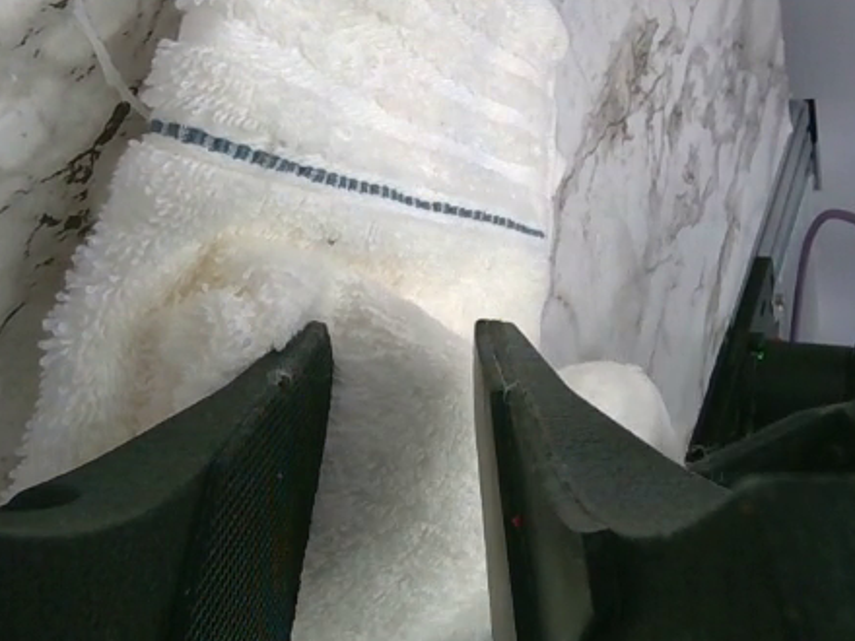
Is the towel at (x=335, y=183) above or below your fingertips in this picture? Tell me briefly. In the picture, the towel at (x=335, y=183) is above the fingertips.
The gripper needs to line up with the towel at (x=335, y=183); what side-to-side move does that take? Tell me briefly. 0.4in to the left.
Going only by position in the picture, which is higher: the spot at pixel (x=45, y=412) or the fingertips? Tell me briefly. The fingertips are higher in the picture.
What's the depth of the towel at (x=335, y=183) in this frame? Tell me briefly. 6.1in.
